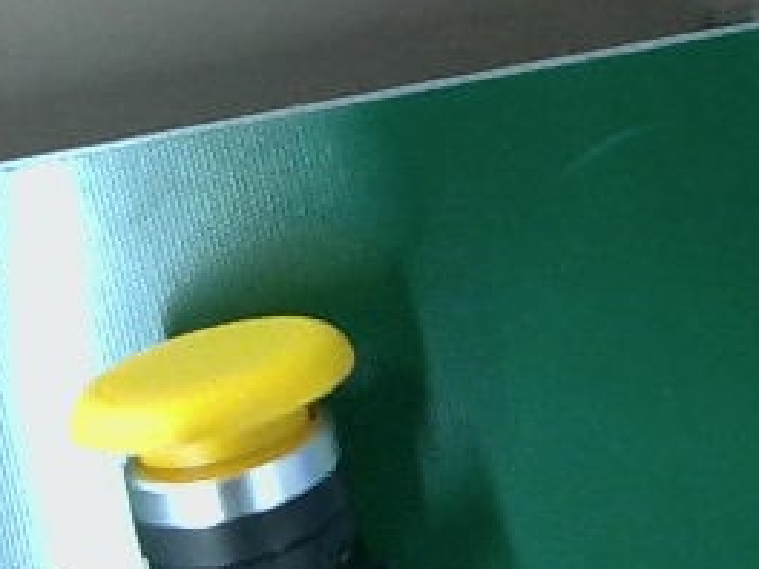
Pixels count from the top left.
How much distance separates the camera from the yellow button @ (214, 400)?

about 0.175 m

